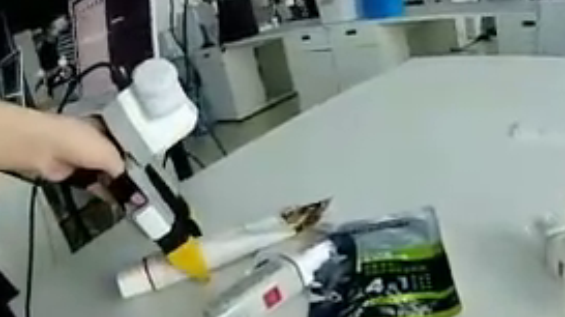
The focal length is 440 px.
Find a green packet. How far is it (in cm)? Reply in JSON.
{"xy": [385, 280], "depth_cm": 34.4}
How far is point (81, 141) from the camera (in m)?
0.30
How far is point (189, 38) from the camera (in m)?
3.60
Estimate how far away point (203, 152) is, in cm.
325.1
